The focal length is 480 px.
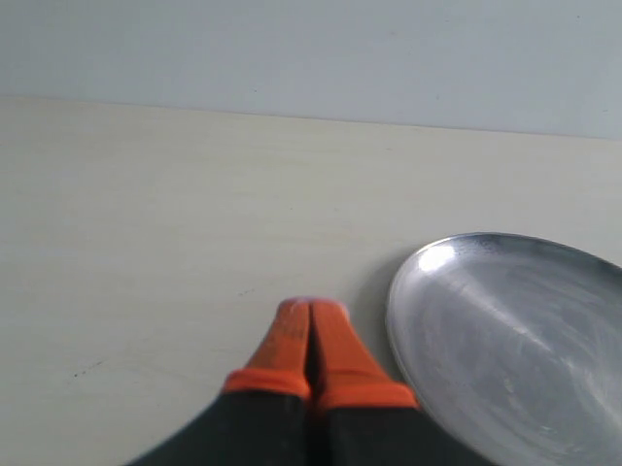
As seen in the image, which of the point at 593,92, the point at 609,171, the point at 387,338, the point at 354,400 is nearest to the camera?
the point at 354,400

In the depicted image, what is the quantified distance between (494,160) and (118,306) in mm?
493

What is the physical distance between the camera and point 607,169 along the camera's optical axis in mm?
640

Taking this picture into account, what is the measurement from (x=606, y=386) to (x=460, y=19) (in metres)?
0.479

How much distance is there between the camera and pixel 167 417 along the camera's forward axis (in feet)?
0.953

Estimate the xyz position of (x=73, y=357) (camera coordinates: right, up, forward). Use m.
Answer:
(-0.156, -0.097, 0.321)

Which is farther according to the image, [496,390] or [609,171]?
[609,171]

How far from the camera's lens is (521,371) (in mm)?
338

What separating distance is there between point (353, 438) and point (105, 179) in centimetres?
49.4

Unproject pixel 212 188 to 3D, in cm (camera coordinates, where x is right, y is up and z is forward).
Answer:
(-10.3, 2.4, 50.7)

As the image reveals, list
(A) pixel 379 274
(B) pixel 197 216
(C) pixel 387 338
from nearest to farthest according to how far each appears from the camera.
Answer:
(C) pixel 387 338 → (A) pixel 379 274 → (B) pixel 197 216

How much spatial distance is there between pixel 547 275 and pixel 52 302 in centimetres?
40.6

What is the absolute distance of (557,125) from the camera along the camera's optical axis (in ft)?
2.395

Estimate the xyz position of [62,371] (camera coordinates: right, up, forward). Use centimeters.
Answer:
(-15.9, -10.3, 31.2)

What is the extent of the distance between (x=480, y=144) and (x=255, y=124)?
0.316 metres

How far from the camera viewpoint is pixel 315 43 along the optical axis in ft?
2.083

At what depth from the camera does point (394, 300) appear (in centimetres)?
37.3

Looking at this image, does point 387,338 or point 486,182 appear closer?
point 387,338

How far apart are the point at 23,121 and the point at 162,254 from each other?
332 millimetres

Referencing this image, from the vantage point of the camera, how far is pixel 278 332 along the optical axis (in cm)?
9.8

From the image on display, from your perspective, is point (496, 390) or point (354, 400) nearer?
point (354, 400)

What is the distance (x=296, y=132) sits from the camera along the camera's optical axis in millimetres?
646

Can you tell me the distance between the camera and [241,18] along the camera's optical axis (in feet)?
2.000
